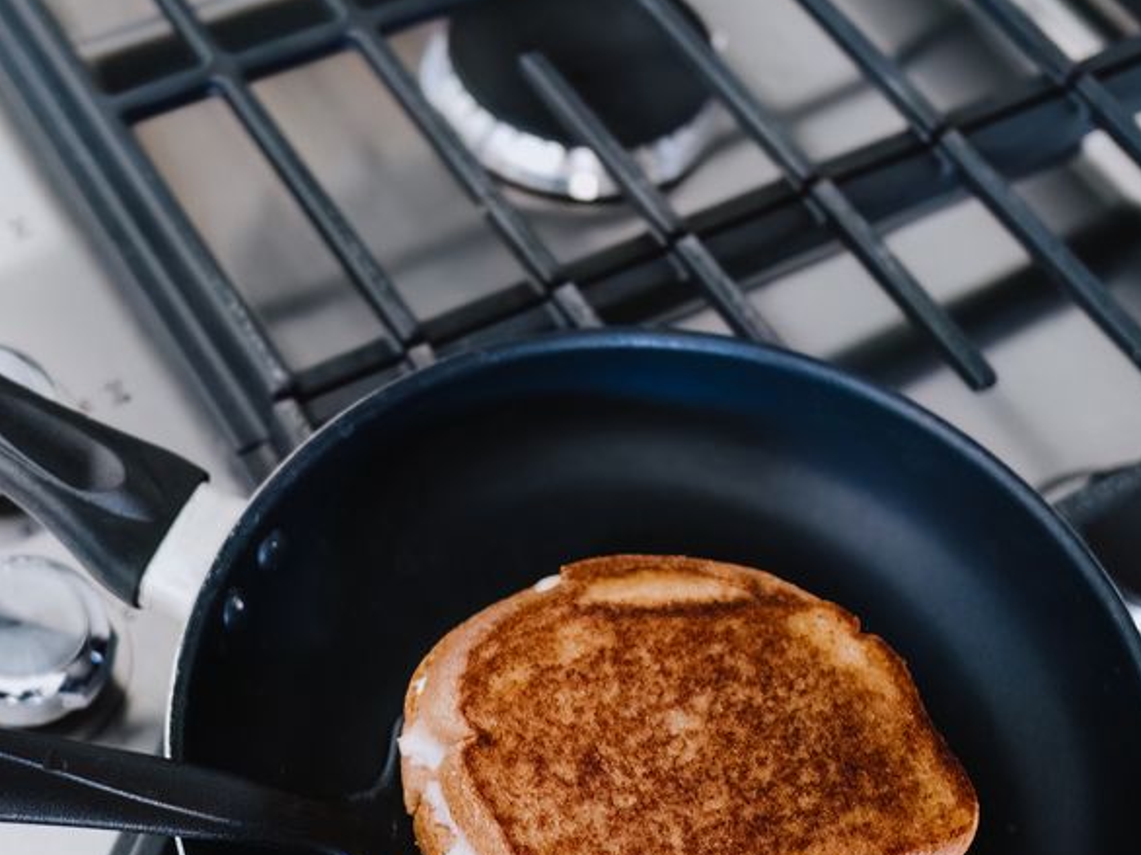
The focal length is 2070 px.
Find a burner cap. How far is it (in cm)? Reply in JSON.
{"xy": [587, 67], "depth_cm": 59.9}
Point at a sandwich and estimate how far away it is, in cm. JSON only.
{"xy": [668, 795], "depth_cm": 47.4}
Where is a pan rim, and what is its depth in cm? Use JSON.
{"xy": [832, 380], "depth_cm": 52.0}
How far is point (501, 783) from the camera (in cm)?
46.8
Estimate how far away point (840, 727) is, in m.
0.485
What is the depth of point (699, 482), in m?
0.548
